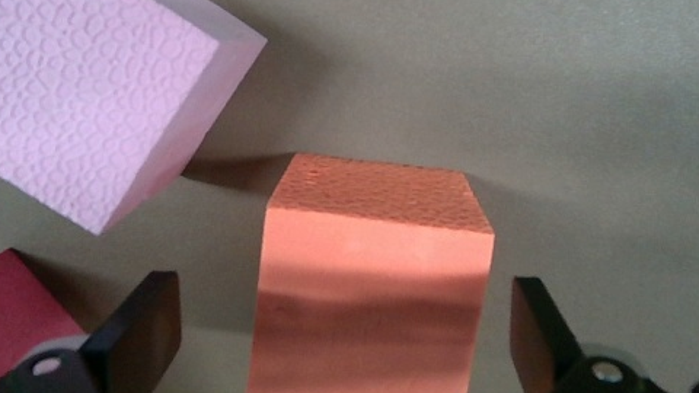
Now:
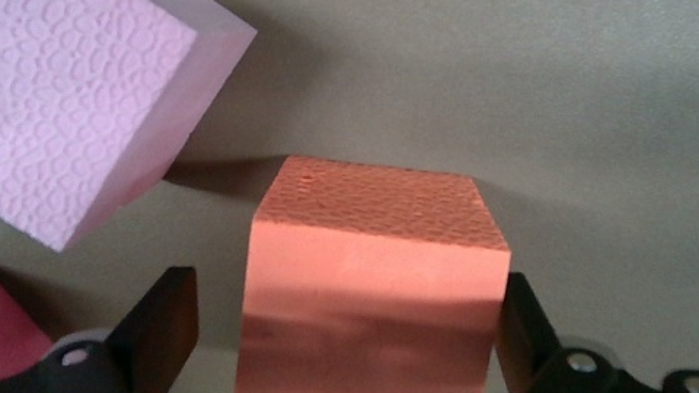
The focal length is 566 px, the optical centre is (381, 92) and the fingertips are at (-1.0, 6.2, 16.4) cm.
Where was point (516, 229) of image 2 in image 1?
[504, 219]
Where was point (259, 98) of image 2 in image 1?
[269, 101]
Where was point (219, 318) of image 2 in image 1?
[232, 301]
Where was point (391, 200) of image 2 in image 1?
[389, 191]
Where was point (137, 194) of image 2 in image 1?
[161, 186]
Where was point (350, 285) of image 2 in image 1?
[352, 264]
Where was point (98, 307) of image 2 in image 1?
[121, 293]
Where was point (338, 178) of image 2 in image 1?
[341, 172]
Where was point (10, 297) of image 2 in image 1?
[40, 284]
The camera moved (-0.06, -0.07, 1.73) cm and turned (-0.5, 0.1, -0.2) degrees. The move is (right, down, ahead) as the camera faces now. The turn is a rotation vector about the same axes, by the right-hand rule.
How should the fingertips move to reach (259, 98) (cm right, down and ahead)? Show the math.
Same point in image 1: (269, 101)
Lens distortion: small
Without the rotation = (269, 101) rotated by (0.5, -0.1, 0.2) degrees = (268, 96)
Disparity in x = 268 − 259 = 9 px, too small to triangulate
Depth ≈ 18.0 cm
Right of the camera = (x − centre x) × depth ÷ focal length = (259 − 381) × 18.0 ÷ 566 = -3.9 cm
Down from the camera = (y − centre y) × depth ÷ focal length = (98 − 92) × 18.0 ÷ 566 = 0.2 cm
From the fingertips = (right, down, depth) − fingertips = (-3.9, 0.2, 18.0) − (-1.0, 6.2, 16.4) = (-2.9, -6.0, 1.6) cm
Is that point where the fingertips would close? no
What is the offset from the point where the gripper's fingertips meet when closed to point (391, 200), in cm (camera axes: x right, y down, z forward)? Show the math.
Same point in image 1: (389, 191)
Lens distortion: small
Without the rotation = (389, 191) rotated by (0.5, -0.1, 0.2) degrees = (388, 186)
Disparity in y = 186 − 200 = -14 px
Pixels from centre = 186 − 92 = 94 px
Depth = (focal length × move down − pixels from centre × move ahead) ÷ disparity = (566 × (-0.07) − 94 × 1.73) ÷ (-14) = (-39.62 − 162.62) ÷ (-14) = -202.24 ÷ (-14) = 14.4 cm
Right of the camera = (x − centre x) × depth ÷ focal length = (391 − 381) × 14.4 ÷ 566 = 0.3 cm
Down from the camera = (y − centre y) × depth ÷ focal length = (200 − 92) × 14.4 ÷ 566 = 2.7 cm
From the fingertips = (right, down, depth) − fingertips = (0.3, 2.7, 14.4) − (-1.0, 6.2, 16.4) = (1.3, -3.5, -2.0) cm
Is that point where the fingertips would close? no
